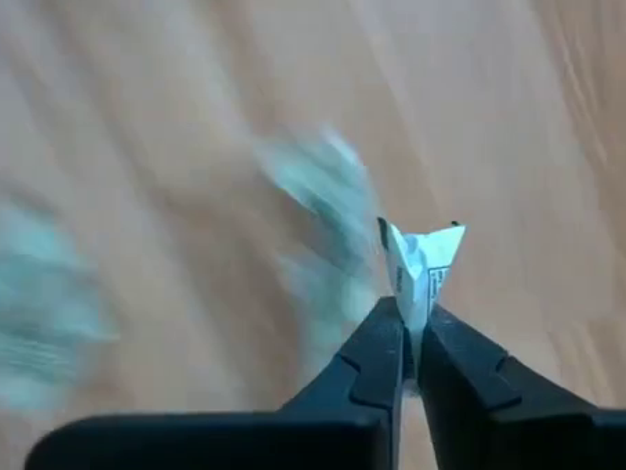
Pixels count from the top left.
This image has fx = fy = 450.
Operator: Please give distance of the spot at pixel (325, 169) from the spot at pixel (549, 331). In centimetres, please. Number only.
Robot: 8.7
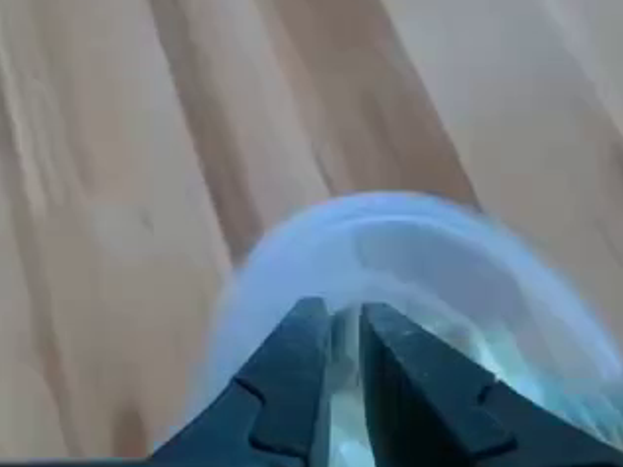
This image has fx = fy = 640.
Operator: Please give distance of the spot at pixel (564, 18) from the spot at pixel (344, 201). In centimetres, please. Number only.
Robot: 8.8
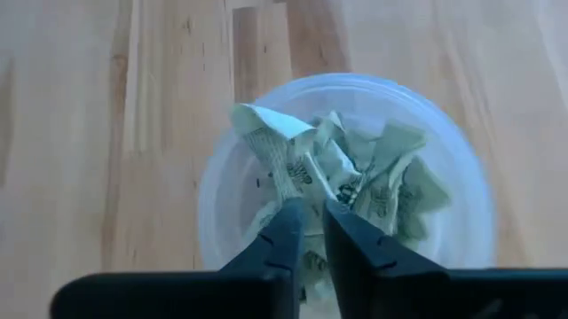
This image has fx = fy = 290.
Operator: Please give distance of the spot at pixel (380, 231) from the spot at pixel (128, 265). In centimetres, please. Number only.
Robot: 19.3
